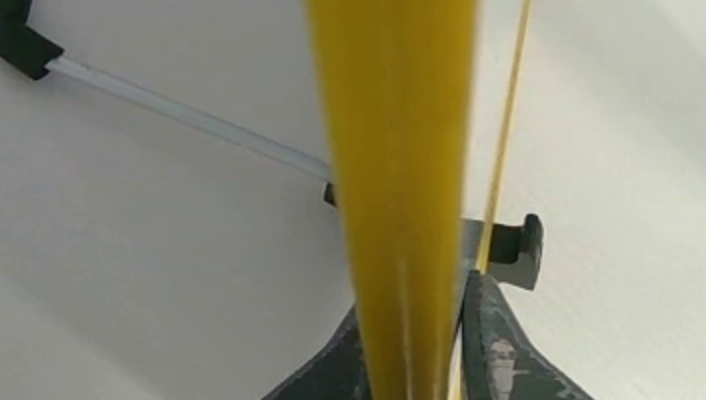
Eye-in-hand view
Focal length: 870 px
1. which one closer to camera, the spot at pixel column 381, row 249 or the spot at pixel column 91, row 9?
The spot at pixel column 381, row 249.
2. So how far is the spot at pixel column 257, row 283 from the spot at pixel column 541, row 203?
Around 11.9 centimetres.
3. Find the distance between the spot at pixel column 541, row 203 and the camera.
Around 31.0 centimetres.
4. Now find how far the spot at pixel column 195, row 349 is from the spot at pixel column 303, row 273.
Around 3.9 centimetres.
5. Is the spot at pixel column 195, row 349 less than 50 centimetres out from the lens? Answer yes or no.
Yes.
